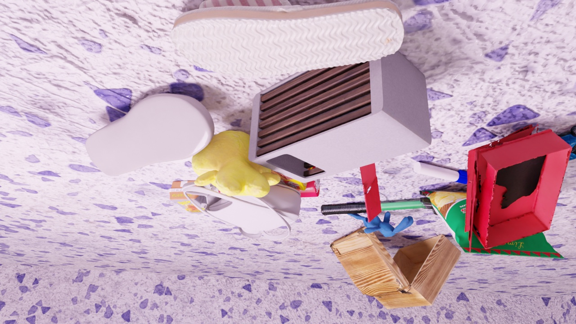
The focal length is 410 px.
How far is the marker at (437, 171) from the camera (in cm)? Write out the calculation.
Edge pixels: (413, 167), (467, 178)
Physical size parallel to the image plane ≈ 11.6 cm
Size in pixels = √((467 − 413)² + (178 − 167)²) = 55 px
Distance = focal length × physical size / size in pixels = 410 × 11.6 / 55 = 86.5 cm
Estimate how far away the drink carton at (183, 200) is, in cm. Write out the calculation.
Edge pixels: (169, 195), (197, 195)
Physical size parallel to the image plane ≈ 7.3 cm
Size in pixels = 197 − 169 = 28 px
Distance = focal length × physical size / size in pixels = 410 × 7.3 / 28 = 106.9 cm
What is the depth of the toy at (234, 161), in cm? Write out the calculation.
Edge pixels: (194, 181), (280, 181)
Physical size parallel to the image plane ≈ 13.8 cm
Size in pixels = 280 − 194 = 86 px
Distance = focal length × physical size / size in pixels = 410 × 13.8 / 86 = 65.8 cm
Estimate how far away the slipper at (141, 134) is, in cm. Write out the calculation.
Edge pixels: (85, 145), (212, 118)
Physical size parallel to the image plane ≈ 22.1 cm
Size in pixels = √((212 − 85)² + (145 − 118)²) = 130 px
Distance = focal length × physical size / size in pixels = 410 × 22.1 / 130 = 69.7 cm
